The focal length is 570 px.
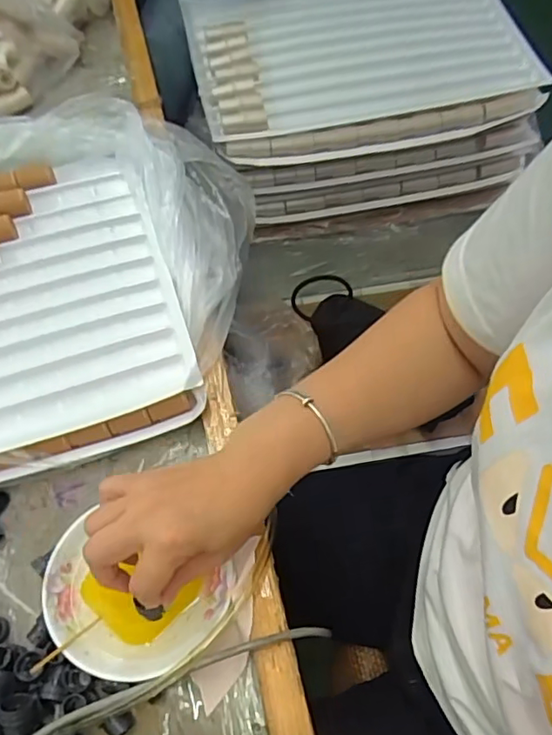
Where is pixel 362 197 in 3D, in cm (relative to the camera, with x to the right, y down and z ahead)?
(13.0, -24.2, 89.0)

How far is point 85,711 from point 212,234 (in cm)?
41.5

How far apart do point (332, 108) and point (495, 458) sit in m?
0.651

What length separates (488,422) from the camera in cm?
28.3

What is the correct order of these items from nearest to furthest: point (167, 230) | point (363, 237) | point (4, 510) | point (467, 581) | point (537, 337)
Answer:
point (537, 337) → point (467, 581) → point (4, 510) → point (167, 230) → point (363, 237)

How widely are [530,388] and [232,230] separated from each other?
1.303 ft

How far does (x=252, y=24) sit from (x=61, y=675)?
0.885 meters

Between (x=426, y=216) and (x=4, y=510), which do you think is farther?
(x=426, y=216)

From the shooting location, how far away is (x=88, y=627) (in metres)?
0.384

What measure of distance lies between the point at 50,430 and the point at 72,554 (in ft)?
0.336

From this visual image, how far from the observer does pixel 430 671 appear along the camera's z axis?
0.393 metres

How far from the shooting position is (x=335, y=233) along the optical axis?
91.8 cm

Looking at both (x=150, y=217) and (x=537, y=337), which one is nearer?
(x=537, y=337)

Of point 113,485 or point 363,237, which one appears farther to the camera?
point 363,237

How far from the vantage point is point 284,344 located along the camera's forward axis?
94.6 centimetres

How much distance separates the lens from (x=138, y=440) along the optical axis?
47.2 centimetres

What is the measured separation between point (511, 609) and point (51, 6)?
2.723ft

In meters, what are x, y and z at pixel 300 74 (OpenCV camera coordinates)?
(0.035, -0.385, 0.842)

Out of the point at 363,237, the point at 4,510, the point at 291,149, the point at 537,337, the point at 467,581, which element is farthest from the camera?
the point at 363,237

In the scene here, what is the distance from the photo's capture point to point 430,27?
88.6 cm

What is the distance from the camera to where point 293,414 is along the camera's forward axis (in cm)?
38.5

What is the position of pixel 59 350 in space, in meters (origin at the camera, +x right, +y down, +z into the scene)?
(-0.185, -0.010, 0.501)

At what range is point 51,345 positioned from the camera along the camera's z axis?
1.652 feet
